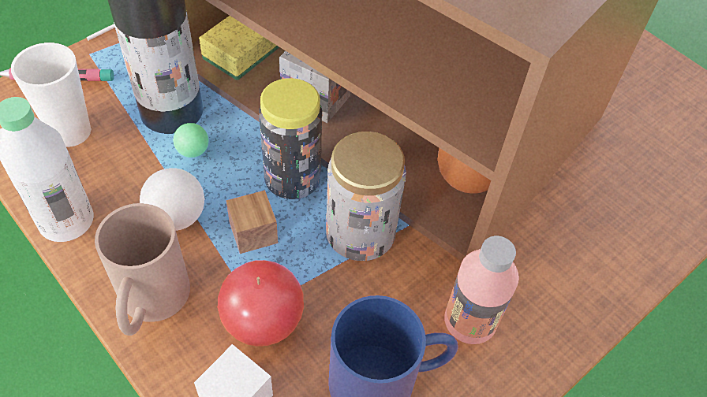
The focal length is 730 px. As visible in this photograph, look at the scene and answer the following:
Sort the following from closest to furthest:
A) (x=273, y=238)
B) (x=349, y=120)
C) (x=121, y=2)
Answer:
1. (x=121, y=2)
2. (x=273, y=238)
3. (x=349, y=120)

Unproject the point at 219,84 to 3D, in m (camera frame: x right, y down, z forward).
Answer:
(-0.166, -0.141, 0.907)

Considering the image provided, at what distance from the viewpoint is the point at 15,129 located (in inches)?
25.78

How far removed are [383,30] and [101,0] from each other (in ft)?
6.018

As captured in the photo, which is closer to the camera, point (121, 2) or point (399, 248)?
point (121, 2)

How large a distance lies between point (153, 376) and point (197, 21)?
0.458 metres

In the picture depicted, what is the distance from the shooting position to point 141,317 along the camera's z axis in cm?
70.4

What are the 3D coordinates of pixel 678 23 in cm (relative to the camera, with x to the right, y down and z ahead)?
(106.7, -57.7, 240.5)

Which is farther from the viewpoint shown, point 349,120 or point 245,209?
point 349,120

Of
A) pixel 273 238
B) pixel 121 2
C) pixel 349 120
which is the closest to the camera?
pixel 121 2

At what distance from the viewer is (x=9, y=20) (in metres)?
2.256

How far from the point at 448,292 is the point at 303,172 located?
7.88 inches

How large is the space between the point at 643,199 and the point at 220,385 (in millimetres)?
526

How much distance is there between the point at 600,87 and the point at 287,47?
0.337 meters

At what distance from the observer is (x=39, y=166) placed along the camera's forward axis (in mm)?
683

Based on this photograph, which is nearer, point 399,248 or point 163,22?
point 163,22

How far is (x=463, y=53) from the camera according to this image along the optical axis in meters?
0.747

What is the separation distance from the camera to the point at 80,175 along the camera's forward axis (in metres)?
0.833

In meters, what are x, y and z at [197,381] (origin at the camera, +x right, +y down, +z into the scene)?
(-0.138, 0.163, 0.650)

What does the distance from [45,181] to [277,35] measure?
0.883 ft

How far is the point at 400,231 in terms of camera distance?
0.810m

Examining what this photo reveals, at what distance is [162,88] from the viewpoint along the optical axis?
812 millimetres

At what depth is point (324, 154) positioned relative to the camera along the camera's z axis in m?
0.851
